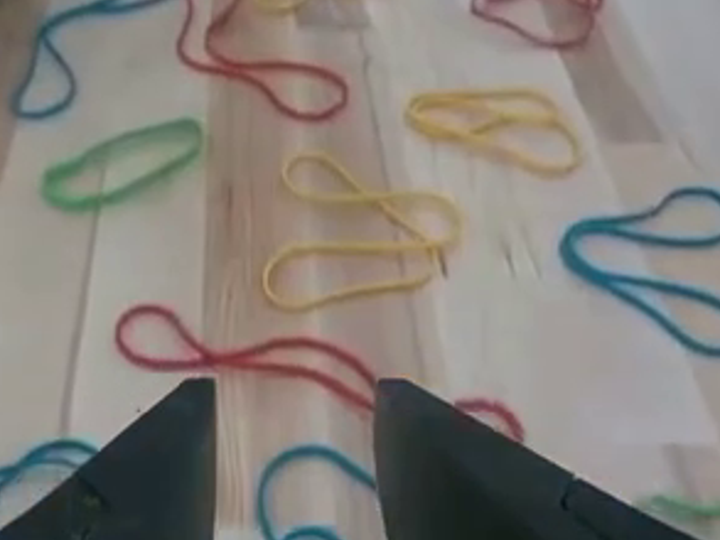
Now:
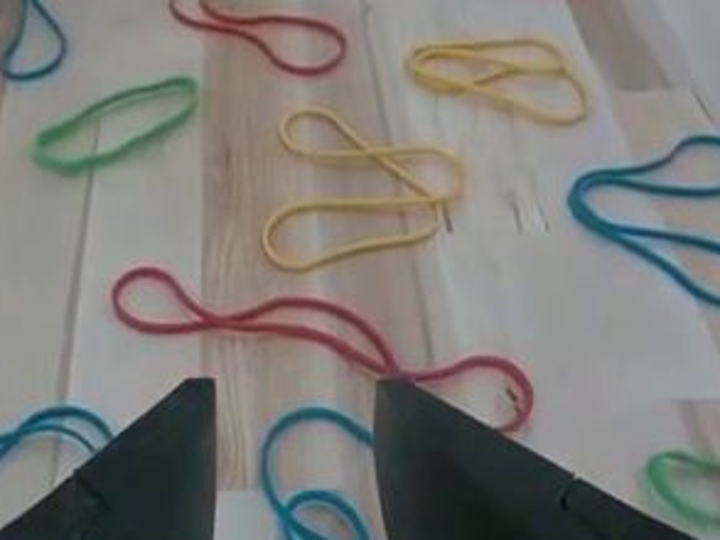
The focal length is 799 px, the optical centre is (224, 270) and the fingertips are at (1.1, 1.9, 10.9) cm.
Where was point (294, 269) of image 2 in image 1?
[292, 310]
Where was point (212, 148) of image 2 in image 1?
[215, 190]
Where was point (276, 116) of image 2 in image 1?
[278, 160]
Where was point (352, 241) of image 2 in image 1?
[350, 284]
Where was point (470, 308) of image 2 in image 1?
[463, 352]
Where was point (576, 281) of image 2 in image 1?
[567, 327]
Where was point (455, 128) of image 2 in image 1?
[451, 175]
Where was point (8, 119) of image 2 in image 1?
[17, 156]
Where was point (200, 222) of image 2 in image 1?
[202, 261]
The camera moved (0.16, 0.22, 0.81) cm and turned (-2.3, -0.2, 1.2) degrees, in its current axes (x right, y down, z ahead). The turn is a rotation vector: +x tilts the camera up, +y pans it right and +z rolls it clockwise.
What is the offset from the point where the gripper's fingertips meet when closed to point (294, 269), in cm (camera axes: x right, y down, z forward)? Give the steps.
Match in image 1: (292, 310)
Lens distortion: small
Corrected for the turn = (292, 310) rotated by (2.3, 0.2, -1.2) degrees = (295, 276)
Disparity in y = 276 − 269 = 7 px, too small to triangulate
Depth ≈ 29.0 cm
Right of the camera = (x − centre x) × depth / focal length = (294 − 224) × 29.0 / 799 = 2.5 cm
Down from the camera = (y − centre y) × depth / focal length = (269 − 270) × 29.0 / 799 = 0.0 cm
From the fingertips = (right, down, depth) − fingertips = (2.5, 0.0, 29.0) − (1.1, 1.9, 10.9) = (1.4, -1.9, 18.1) cm
Would closing now pinch that exact spot? no
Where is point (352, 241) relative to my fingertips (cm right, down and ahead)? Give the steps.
Match in image 1: (350, 284)
Lens distortion: small
Corrected for the turn = (350, 284) rotated by (2.3, 0.2, -1.2) degrees = (353, 249)
Disparity in y = 249 − 241 = 8 px, too small to triangulate
Depth ≈ 29.8 cm
Right of the camera = (x − centre x) × depth / focal length = (352 − 224) × 29.8 / 799 = 4.8 cm
Down from the camera = (y − centre y) × depth / focal length = (241 − 270) × 29.8 / 799 = -1.1 cm
From the fingertips = (right, down, depth) − fingertips = (4.8, -1.1, 29.8) − (1.1, 1.9, 10.9) = (3.7, -3.0, 18.9) cm
Would closing now pinch that exact spot? no
